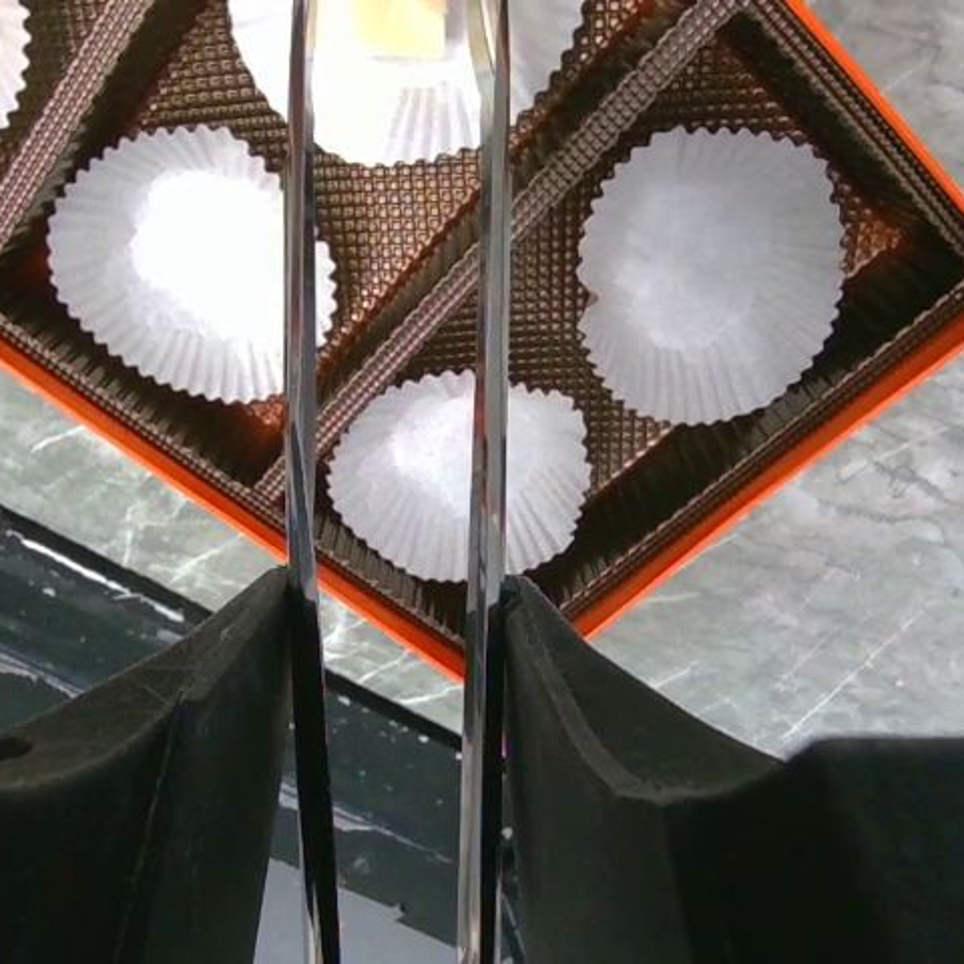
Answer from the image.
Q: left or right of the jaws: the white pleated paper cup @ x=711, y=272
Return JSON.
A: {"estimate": "right"}
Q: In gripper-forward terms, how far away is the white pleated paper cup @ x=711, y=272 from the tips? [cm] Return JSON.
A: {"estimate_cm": 14.0}
